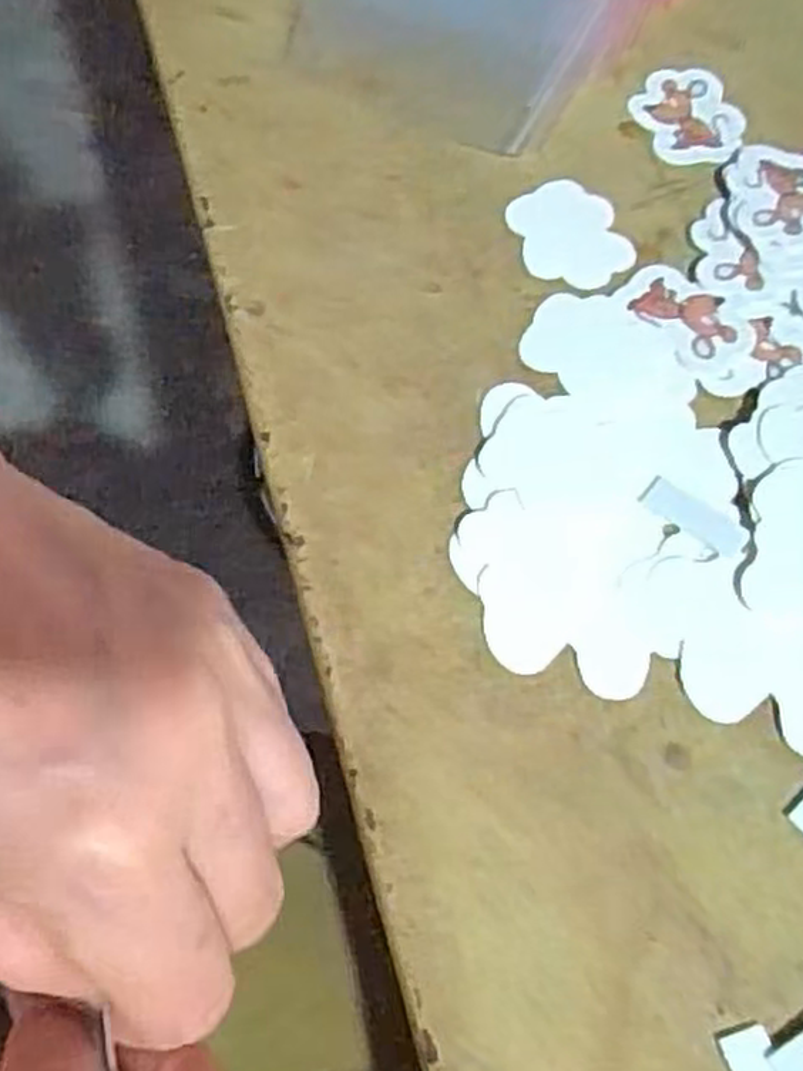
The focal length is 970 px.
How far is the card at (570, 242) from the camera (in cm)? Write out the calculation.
Edge pixels: (544, 183), (596, 289)
True span: about 3.8 cm
Apparent span = sqrt((596 - 544)^2 + (289 - 183)^2) = 118 px
Distance from the camera = focal length * true span / apparent span = 970 * 3.8 / 118 = 31.2 cm
